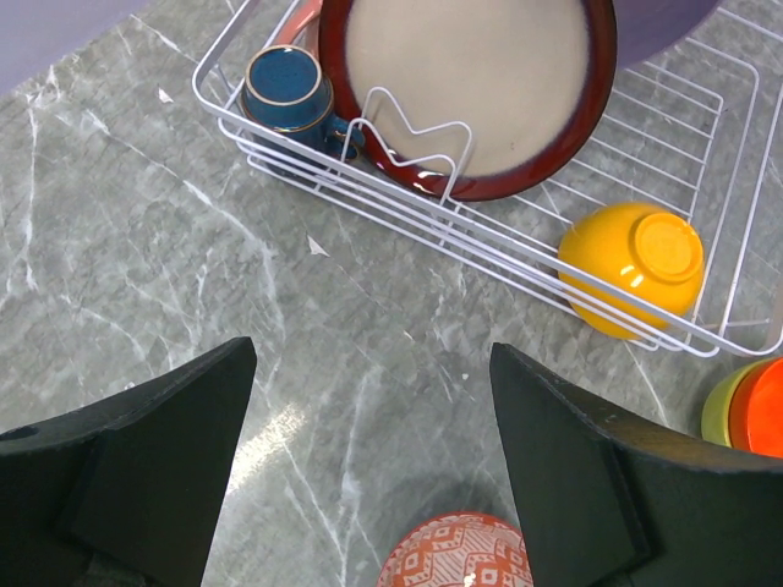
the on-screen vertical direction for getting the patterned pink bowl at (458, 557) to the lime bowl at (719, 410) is up
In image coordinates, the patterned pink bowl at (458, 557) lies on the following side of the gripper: right.
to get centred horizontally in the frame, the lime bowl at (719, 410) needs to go left.
